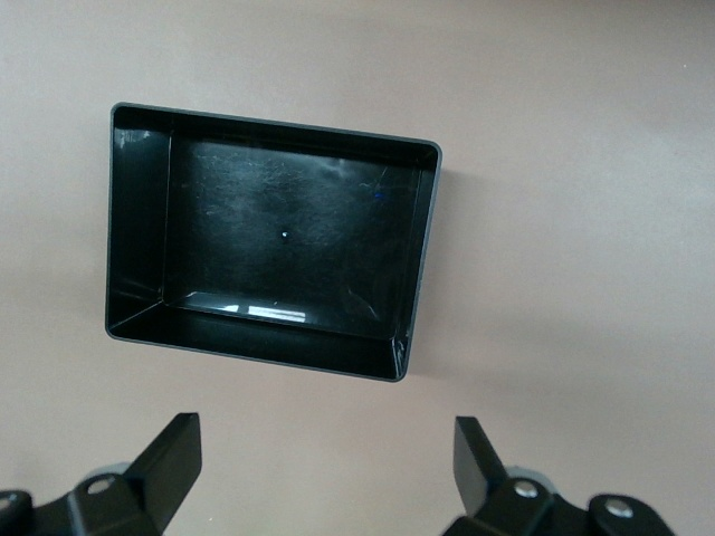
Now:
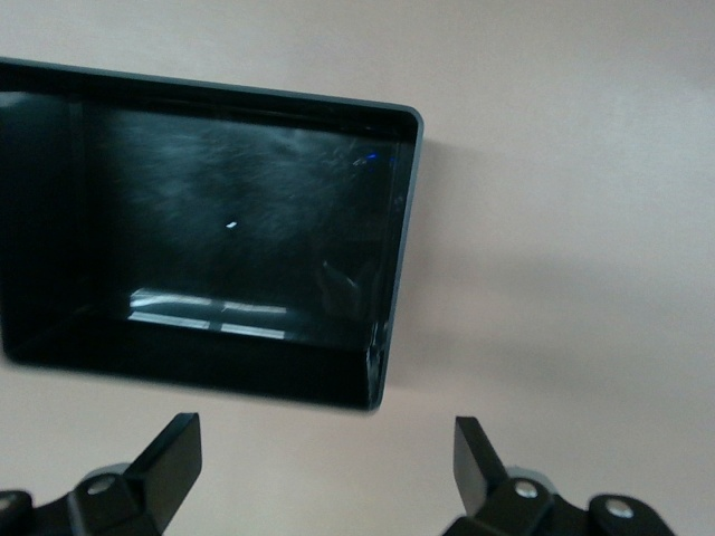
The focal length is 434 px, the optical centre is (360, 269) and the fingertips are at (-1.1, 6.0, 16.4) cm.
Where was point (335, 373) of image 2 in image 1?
[367, 353]
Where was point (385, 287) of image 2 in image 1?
[408, 288]
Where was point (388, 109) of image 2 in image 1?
[416, 144]
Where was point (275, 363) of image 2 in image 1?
[318, 343]
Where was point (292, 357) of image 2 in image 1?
[330, 341]
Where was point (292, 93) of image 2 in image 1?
[340, 130]
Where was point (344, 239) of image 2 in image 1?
[375, 247]
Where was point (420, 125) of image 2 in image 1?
[439, 157]
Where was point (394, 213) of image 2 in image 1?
[417, 229]
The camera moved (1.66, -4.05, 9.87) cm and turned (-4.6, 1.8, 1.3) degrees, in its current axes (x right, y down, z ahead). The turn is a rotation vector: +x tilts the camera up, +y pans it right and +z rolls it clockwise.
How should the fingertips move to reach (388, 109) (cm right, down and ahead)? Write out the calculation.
Same point in image 1: (416, 144)
Lens distortion: small, but the parallax is too slight for a reliable depth
Depth ≈ 30.7 cm
Right of the camera = (x - centre x) × depth / focal length = (388 - 360) × 30.7 / 434 = 2.0 cm
Down from the camera = (y - centre y) × depth / focal length = (109 - 269) × 30.7 / 434 = -11.3 cm
From the fingertips = (right, down, depth) - fingertips = (2.0, -11.3, 30.7) - (-1.1, 6.0, 16.4) = (3.1, -17.3, 14.3) cm
If I closed now, would that point be between the fingertips? no
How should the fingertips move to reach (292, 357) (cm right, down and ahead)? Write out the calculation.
Same point in image 1: (330, 341)
Lens distortion: small
Corrected for the turn = (330, 341) rotated by (4.6, -1.8, -1.3) degrees = (318, 307)
Disparity in y = 307 - 357 = -50 px
Pixels from centre = 307 - 269 = 38 px
Depth = (focal length × move down - pixels from centre × move ahead) / disparity = (434 × (-4.05) - 38 × 9.87) / (-50) = (-1757.7 - 375.06) / (-50) = -2132.76 / (-50) = 42.7 cm
Right of the camera = (x - centre x) × depth / focal length = (292 - 360) × 42.7 / 434 = -6.7 cm
Down from the camera = (y - centre y) × depth / focal length = (357 - 269) × 42.7 / 434 = 8.7 cm
From the fingertips = (right, down, depth) - fingertips = (-6.7, 8.7, 42.7) - (-1.1, 6.0, 16.4) = (-5.6, 2.7, 26.3) cm
If I closed now, would that point be between the fingertips? no
